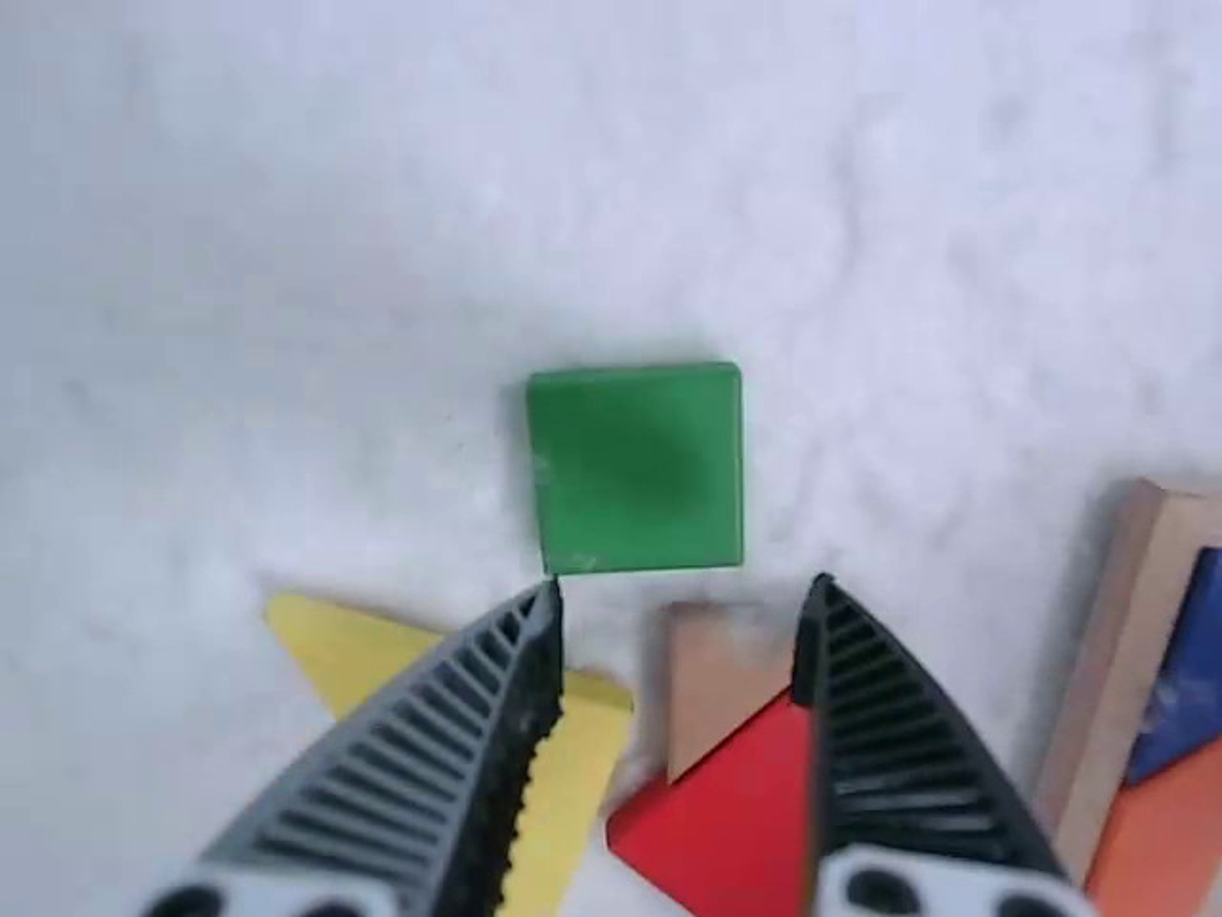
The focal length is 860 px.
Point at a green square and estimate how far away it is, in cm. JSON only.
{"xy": [634, 470], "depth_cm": 14.8}
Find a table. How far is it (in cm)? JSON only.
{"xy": [289, 193], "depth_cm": 14.1}
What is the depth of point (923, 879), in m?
0.075
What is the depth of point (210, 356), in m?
0.149
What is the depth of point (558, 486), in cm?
14.9
